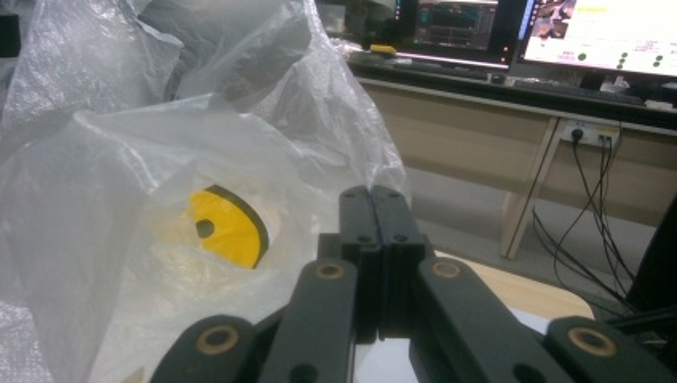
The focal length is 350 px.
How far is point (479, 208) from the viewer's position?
7.065ft

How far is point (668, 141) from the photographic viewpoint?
118.9 centimetres

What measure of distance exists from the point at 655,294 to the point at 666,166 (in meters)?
0.46

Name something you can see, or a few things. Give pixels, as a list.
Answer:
- bag (96,174)
- disc (227,229)

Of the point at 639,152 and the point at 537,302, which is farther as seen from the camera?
the point at 639,152

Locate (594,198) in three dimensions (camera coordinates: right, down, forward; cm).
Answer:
(100.3, 2.7, 134.7)

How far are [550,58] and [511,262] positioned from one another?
93.7 centimetres

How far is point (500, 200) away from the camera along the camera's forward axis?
7.514ft

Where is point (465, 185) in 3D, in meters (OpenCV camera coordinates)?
(0.889, -0.041, 2.421)

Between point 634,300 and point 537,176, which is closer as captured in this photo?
point 634,300

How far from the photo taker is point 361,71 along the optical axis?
1.47m

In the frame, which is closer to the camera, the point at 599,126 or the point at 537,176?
the point at 599,126

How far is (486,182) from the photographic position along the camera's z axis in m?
1.60

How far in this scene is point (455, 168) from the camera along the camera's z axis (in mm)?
1637

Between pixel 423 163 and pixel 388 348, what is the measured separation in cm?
145.8

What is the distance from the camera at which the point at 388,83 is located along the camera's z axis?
55.89 inches

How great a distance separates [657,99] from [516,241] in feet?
2.54

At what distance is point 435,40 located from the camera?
5.794 feet
